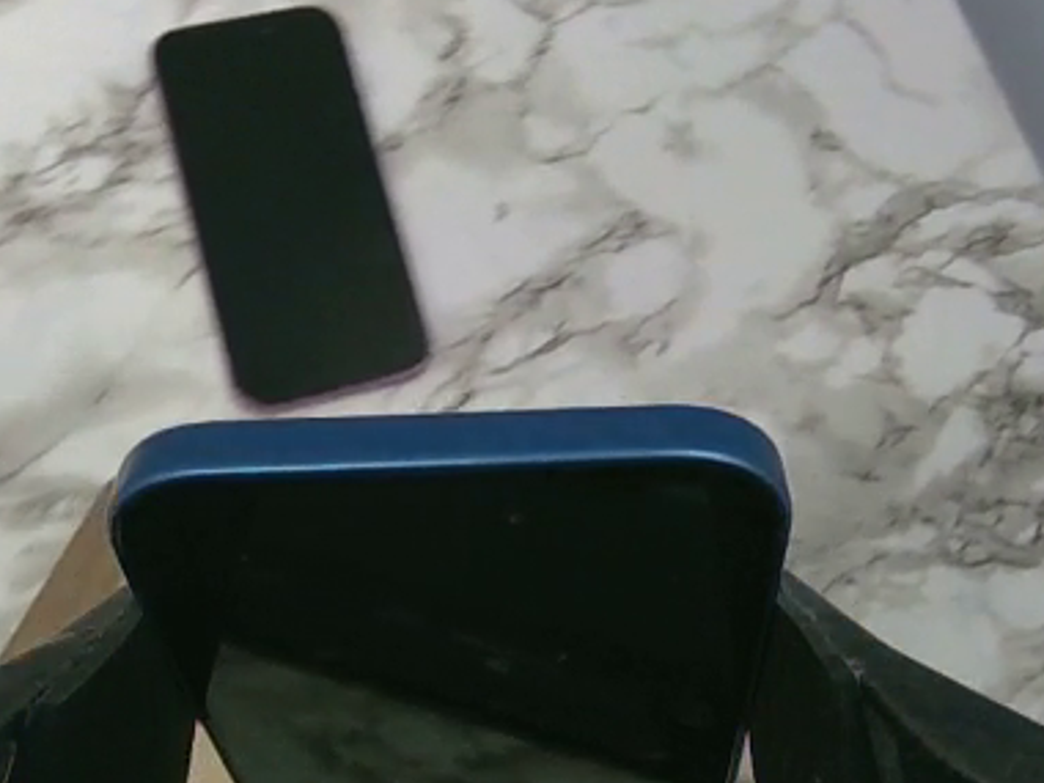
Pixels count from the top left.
How much is the width of the phone at (298, 232) in m?
0.067 meters
